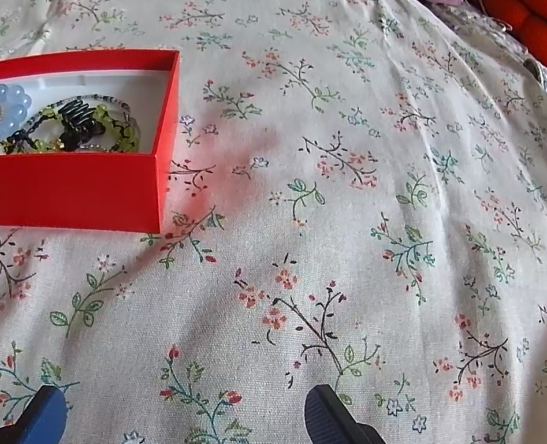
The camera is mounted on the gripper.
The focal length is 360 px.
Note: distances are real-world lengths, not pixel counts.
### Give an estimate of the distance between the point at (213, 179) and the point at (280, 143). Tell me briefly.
It comes to 55 millimeters.

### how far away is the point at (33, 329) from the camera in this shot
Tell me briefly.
Estimated at 136 millimeters.

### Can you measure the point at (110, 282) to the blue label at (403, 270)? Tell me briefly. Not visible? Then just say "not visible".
not visible

